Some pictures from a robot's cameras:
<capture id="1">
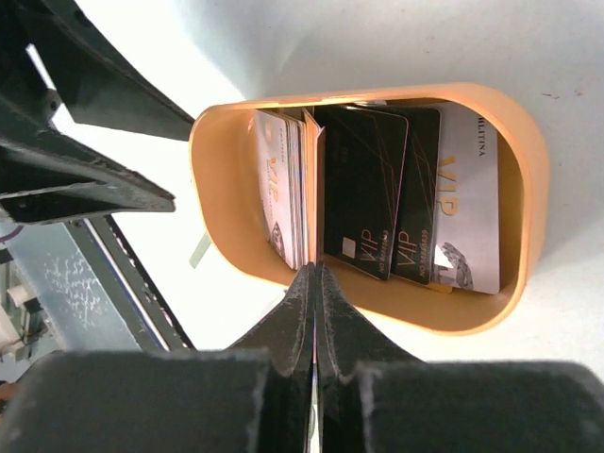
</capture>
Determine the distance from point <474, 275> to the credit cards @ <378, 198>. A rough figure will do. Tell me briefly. About 6 centimetres.
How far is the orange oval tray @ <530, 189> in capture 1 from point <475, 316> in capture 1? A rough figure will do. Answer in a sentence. My estimate is 6 centimetres.
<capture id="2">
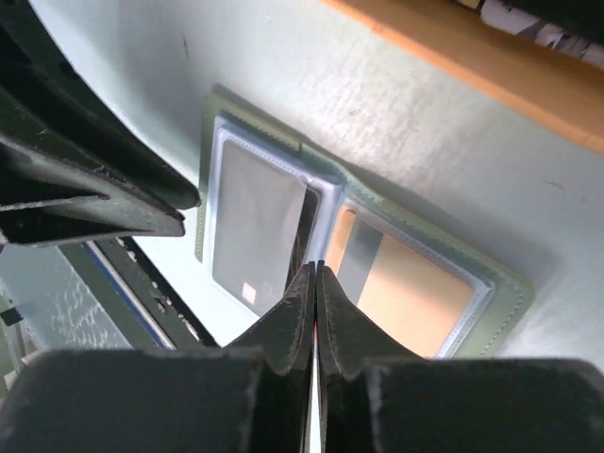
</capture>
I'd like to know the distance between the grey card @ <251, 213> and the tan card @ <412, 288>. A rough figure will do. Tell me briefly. Roughly 8 centimetres.
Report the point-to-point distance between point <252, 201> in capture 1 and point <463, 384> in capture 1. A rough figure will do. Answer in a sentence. The distance is about 25 centimetres.
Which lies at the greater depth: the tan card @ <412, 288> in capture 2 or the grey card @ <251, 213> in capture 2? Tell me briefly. the grey card
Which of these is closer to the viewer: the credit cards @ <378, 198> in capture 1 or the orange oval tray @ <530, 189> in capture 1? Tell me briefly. Closer: the orange oval tray
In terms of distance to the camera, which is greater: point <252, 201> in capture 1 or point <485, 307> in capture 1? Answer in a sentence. It's point <252, 201> in capture 1.
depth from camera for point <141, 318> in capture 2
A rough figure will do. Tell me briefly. Approximately 36 centimetres.
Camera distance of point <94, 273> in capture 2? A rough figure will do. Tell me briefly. 38 centimetres or so.
